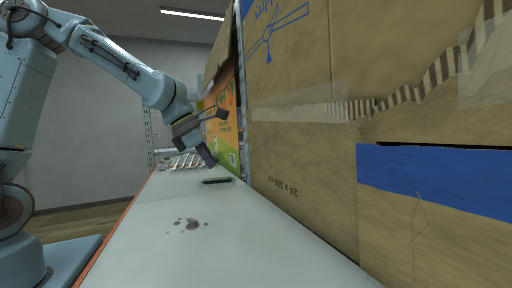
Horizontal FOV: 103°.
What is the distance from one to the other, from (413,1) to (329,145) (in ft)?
0.469

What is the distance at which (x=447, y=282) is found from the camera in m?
0.139

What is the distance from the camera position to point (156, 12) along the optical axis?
8.954 ft

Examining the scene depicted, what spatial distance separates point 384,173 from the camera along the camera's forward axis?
176mm

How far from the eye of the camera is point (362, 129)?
0.625 feet

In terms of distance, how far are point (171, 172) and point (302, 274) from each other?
0.711 meters

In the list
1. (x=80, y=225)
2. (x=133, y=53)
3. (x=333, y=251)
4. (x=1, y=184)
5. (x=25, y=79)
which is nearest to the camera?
(x=333, y=251)

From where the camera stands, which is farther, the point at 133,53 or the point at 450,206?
the point at 133,53

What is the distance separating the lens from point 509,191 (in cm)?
10.9

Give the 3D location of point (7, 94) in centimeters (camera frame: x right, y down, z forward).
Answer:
(-49.8, -9.9, 41.0)

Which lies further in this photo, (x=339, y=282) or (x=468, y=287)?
(x=339, y=282)

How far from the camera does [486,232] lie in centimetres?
11.9

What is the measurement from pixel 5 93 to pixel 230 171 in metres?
0.576

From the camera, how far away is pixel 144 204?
450 millimetres

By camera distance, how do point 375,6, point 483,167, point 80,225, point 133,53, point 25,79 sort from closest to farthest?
1. point 483,167
2. point 375,6
3. point 25,79
4. point 80,225
5. point 133,53

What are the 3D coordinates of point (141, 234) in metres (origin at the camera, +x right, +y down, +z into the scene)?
(-0.175, 0.138, 0.313)

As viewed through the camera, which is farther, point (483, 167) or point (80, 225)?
point (80, 225)

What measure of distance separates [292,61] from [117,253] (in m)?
0.359

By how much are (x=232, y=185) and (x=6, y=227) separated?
450mm

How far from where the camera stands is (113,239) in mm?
303

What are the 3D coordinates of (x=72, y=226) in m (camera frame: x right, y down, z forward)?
(-2.297, 1.033, 2.563)

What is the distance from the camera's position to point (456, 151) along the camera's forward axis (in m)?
0.129

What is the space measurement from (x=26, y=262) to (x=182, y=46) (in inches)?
151.77
